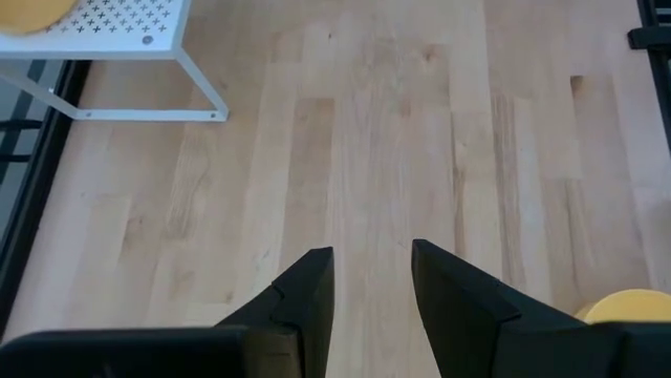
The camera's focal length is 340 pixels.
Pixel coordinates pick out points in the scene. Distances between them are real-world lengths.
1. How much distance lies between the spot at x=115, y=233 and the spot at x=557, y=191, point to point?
approx. 49.9 cm
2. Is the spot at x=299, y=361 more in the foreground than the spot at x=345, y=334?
yes
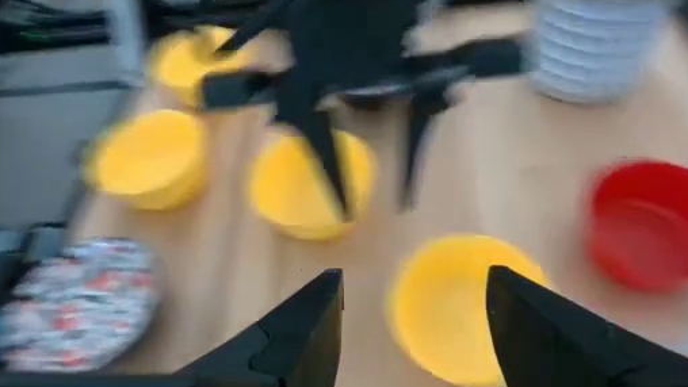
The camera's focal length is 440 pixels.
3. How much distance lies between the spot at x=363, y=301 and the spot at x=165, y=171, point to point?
approx. 27.3 cm
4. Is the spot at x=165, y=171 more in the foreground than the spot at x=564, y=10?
no
